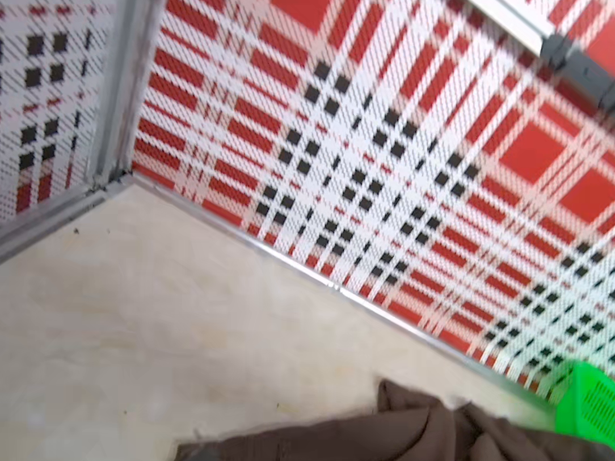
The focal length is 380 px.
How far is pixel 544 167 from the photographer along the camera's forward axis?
19.83 inches

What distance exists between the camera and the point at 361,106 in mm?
548

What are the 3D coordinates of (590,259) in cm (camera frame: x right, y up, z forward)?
(47.0, -4.4, 54.6)

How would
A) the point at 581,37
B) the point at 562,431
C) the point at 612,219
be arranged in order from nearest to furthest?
the point at 581,37 → the point at 612,219 → the point at 562,431

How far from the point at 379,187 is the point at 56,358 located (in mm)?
429

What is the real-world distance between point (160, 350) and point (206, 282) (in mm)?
115

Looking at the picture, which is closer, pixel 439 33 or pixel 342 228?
pixel 439 33

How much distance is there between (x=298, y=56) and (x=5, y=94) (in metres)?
0.310

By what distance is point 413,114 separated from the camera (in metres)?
0.530

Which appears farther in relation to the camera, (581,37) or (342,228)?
(342,228)

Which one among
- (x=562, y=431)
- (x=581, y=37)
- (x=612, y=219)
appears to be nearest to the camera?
(x=581, y=37)

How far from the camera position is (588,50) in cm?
42.5

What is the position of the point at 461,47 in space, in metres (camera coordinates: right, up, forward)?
(0.199, 0.221, 0.470)

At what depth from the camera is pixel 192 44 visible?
0.574 m

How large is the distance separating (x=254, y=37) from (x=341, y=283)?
393 mm

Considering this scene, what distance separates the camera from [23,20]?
1.476ft

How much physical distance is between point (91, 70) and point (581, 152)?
2.162ft

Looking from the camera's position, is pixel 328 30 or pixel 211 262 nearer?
pixel 328 30

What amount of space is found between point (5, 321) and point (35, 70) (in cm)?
24.8

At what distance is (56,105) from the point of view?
545mm

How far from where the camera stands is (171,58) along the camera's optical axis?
1.940 feet

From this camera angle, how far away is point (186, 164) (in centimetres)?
67.0

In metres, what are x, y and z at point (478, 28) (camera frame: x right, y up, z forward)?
(0.215, 0.237, 0.453)
